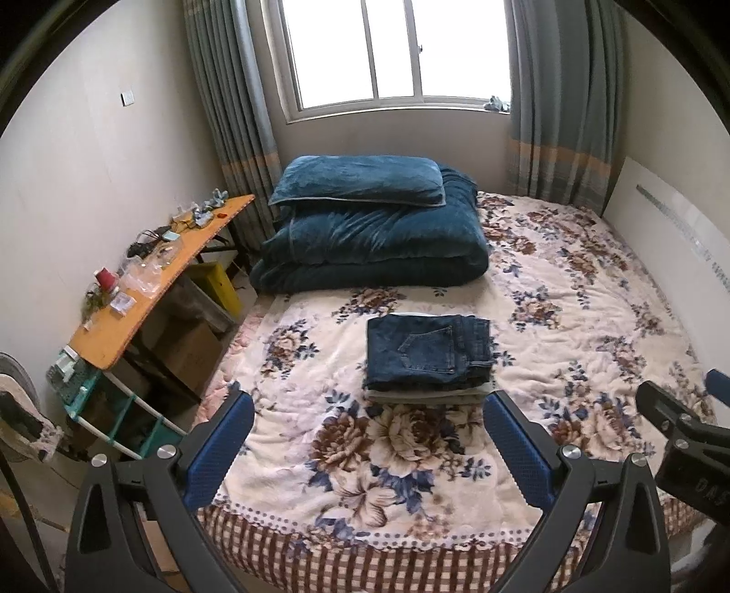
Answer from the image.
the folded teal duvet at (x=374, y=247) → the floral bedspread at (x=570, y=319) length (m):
0.682
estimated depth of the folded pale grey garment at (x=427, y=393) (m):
0.574
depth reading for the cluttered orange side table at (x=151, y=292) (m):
0.786
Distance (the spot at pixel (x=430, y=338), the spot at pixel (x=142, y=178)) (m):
1.696
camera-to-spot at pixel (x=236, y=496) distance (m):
0.477
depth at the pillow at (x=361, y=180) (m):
0.953
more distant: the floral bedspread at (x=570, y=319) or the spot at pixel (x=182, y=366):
spot at pixel (x=182, y=366)
